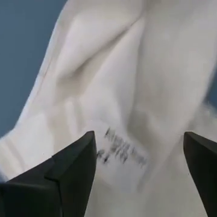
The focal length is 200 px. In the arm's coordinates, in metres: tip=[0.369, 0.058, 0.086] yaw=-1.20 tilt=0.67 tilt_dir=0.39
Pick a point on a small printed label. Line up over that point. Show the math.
Small printed label: pixel (124, 153)
Spot straight below the gripper: (138, 150)
Gap right in the image ≈ -0.009 m
Gap up in the image ≈ -0.002 m
Image right, in the arm's axes = (cos(yaw), sin(yaw)) = (cos(-1.20), sin(-1.20)) = (0.362, -0.932)
Image up, in the arm's axes = (-sin(yaw), cos(yaw)) = (0.932, 0.362)
Move = gap right × image right + gap up × image up = -0.009 × (0.362, -0.932) + (-0.002) × (0.932, 0.362) = (-0.005, 0.008) m
New position = tip + move = (0.369, 0.058) + (-0.005, 0.008) = (0.364, 0.066) m
Length of the move = √((-0.005)² + 0.008²) = 0.009 m
Lined up before moving (within 0.02 m)? 0.009 < 0.02, so yes
